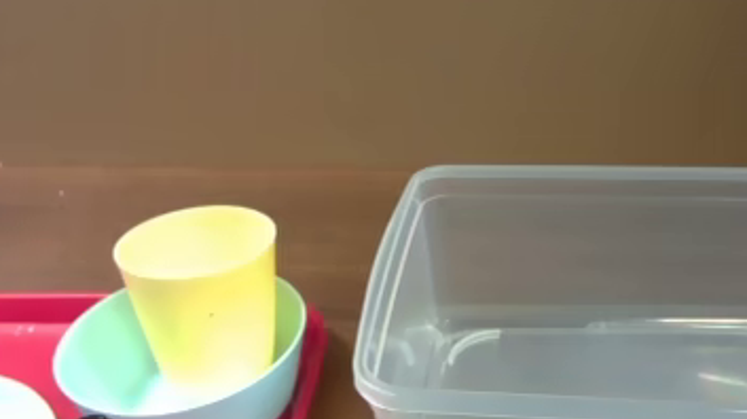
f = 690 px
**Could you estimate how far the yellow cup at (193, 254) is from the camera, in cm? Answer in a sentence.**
The estimated depth of the yellow cup at (193, 254) from the camera is 34 cm.

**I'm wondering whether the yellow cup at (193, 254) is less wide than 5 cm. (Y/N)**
N

